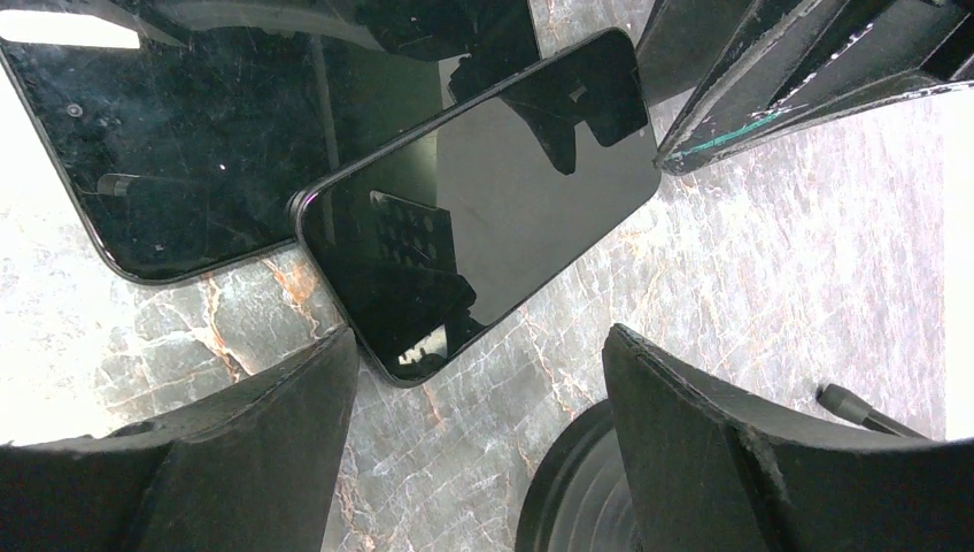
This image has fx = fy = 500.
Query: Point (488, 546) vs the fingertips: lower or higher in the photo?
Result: lower
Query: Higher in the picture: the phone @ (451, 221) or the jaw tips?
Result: the phone @ (451, 221)
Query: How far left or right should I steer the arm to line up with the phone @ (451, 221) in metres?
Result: 0.009 to the left
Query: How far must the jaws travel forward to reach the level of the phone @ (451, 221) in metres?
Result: 0.031
